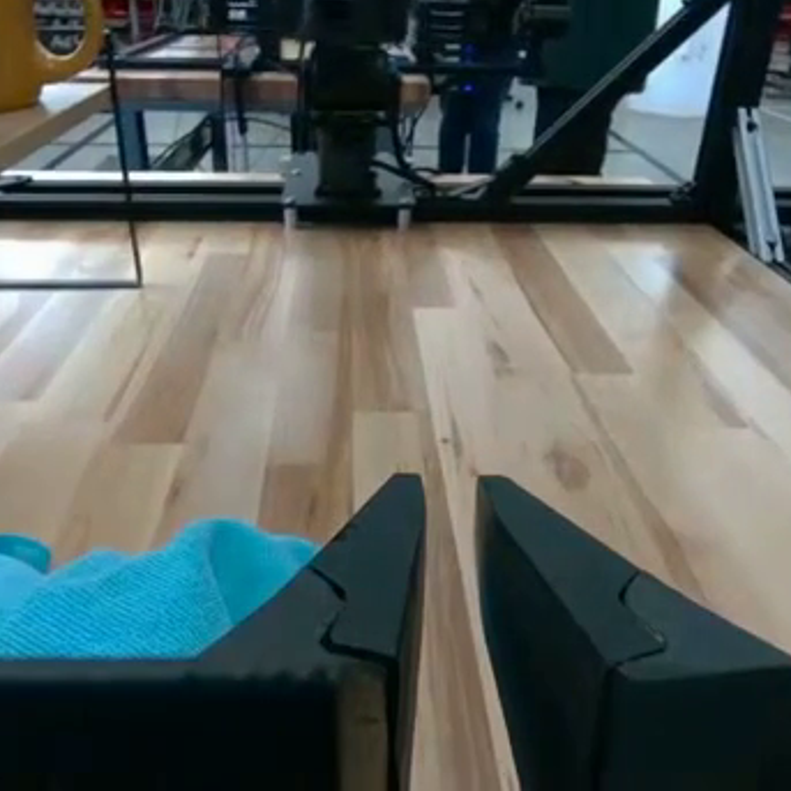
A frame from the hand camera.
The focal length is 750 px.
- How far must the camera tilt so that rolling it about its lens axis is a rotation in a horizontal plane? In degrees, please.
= 60
